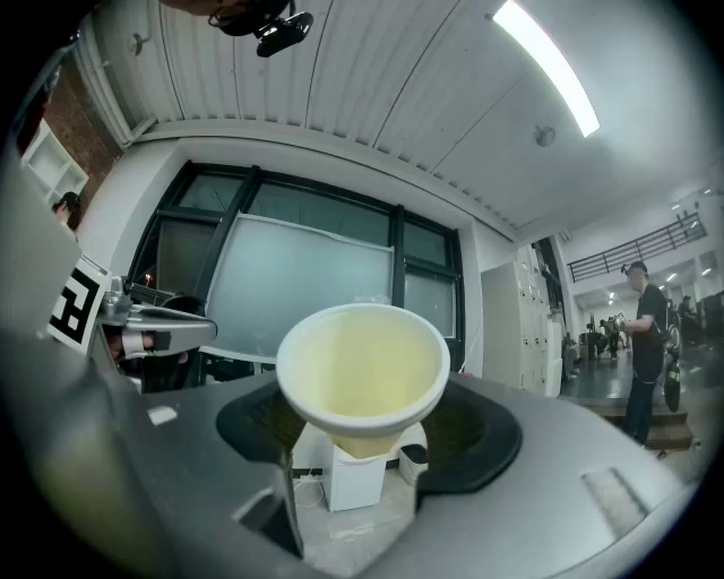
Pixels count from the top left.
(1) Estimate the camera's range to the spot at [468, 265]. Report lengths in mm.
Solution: Approximately 1906 mm
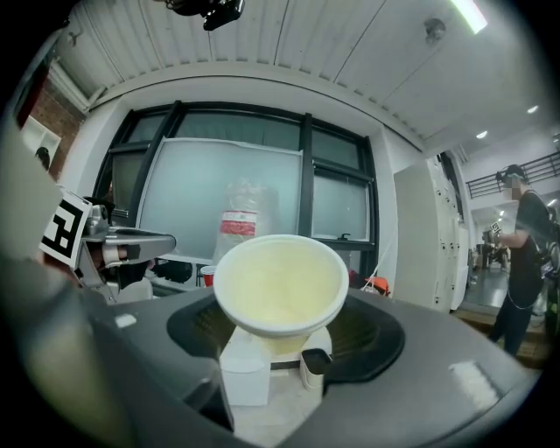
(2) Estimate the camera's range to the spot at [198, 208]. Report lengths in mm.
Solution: Approximately 1093 mm
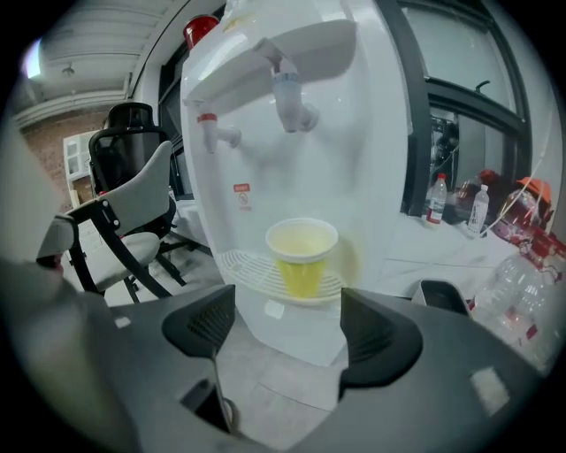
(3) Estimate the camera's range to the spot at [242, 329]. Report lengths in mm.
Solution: Approximately 496 mm
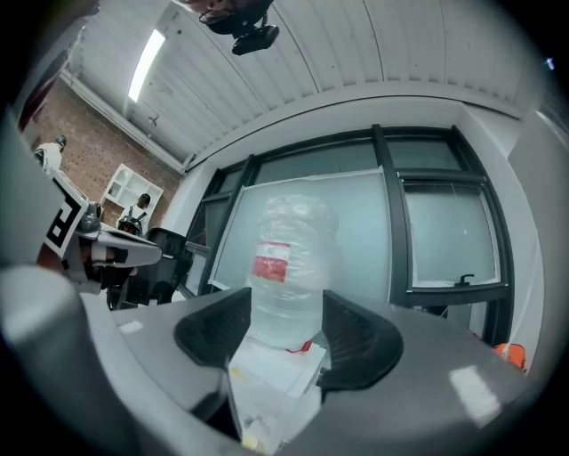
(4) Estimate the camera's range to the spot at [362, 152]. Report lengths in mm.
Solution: Approximately 1220 mm
